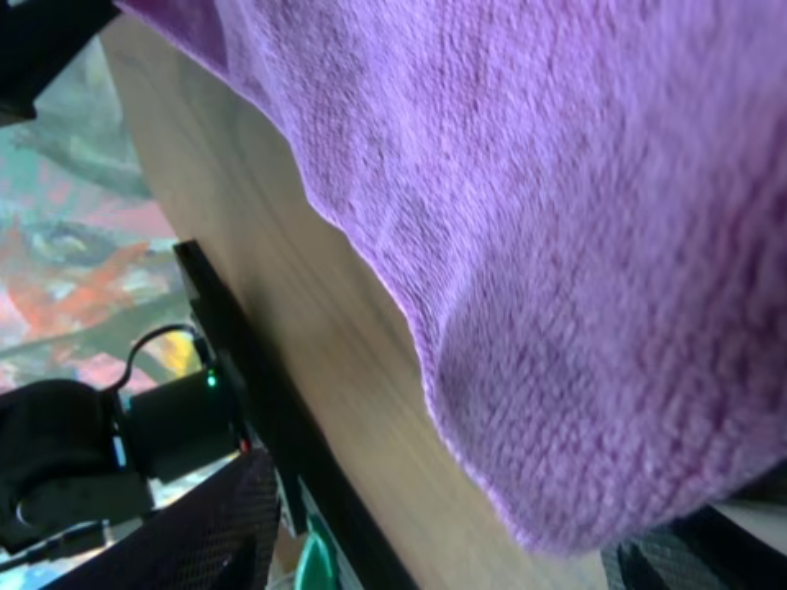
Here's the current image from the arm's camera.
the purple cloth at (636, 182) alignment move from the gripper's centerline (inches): 1.0 to the right and 2.2 up
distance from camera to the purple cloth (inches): 2.5
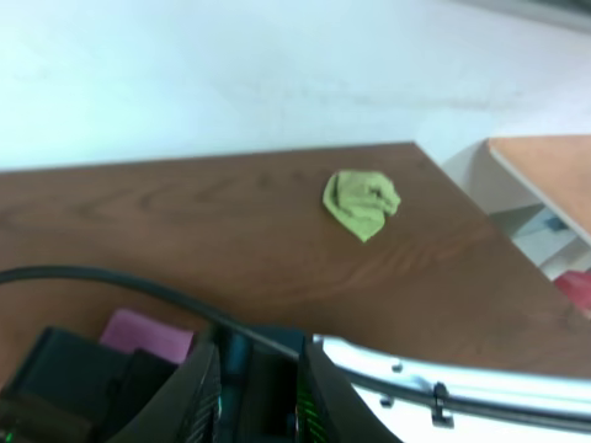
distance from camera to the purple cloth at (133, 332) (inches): 19.2
